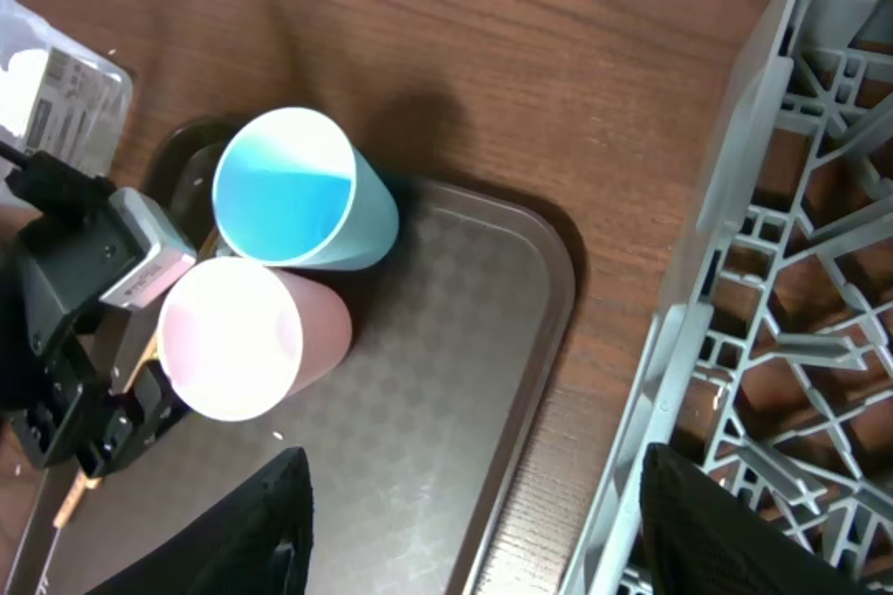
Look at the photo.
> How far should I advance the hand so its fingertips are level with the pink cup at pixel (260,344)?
17.7 centimeters.
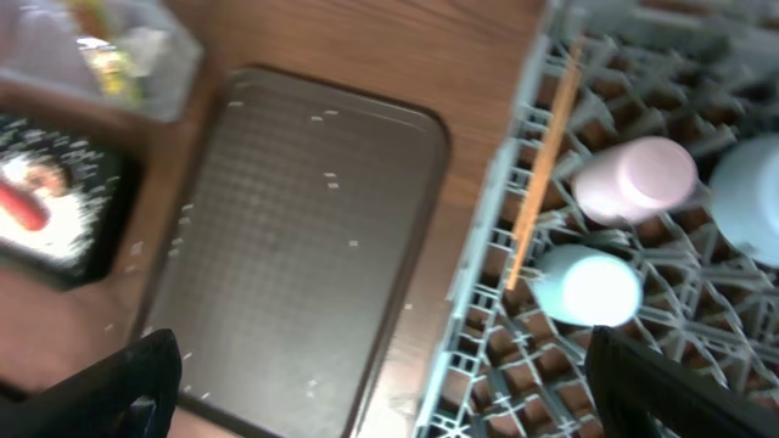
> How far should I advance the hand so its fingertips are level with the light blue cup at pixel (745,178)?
23.4 centimeters.
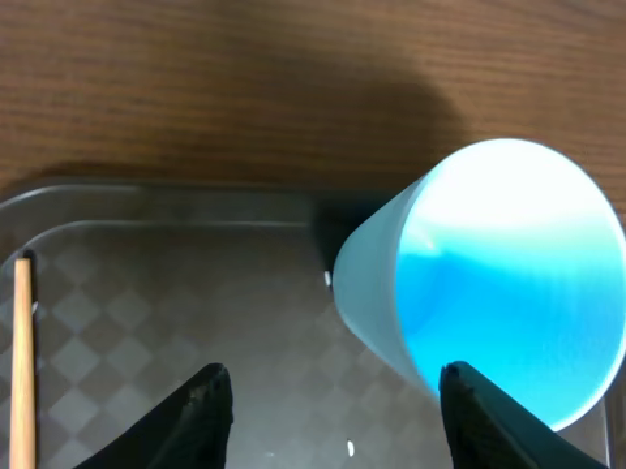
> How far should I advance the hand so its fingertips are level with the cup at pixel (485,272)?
6.6 centimeters.
